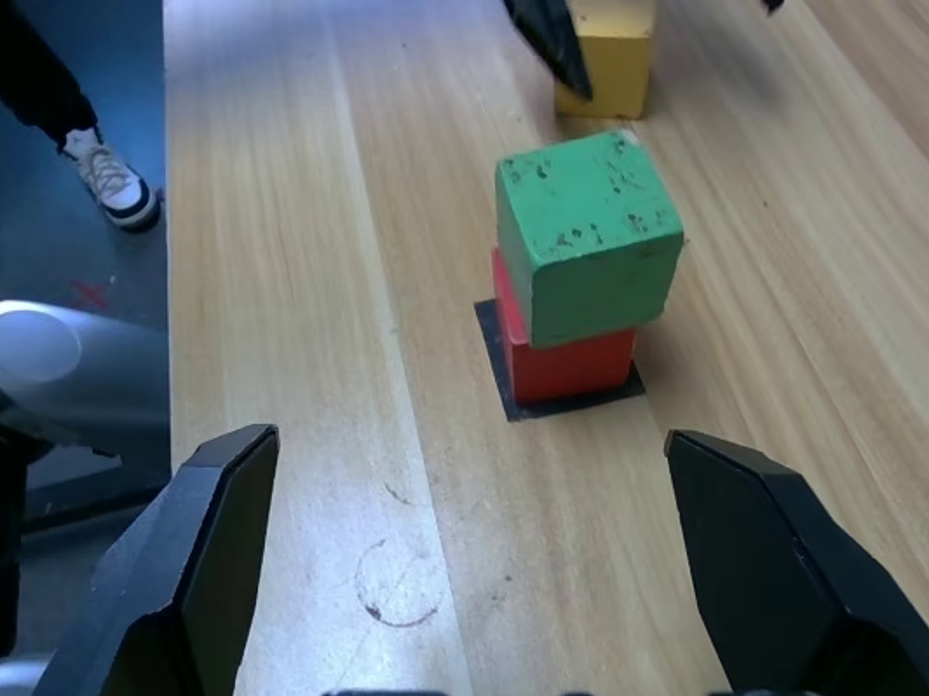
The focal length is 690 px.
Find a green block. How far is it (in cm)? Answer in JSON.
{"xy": [589, 222], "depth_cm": 17.6}
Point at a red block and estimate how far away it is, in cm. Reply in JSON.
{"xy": [593, 365], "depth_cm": 22.3}
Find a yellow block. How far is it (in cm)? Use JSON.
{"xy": [612, 27], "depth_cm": 27.0}
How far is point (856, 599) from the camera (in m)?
0.079
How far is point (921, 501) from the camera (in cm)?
20.6
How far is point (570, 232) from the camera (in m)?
0.176
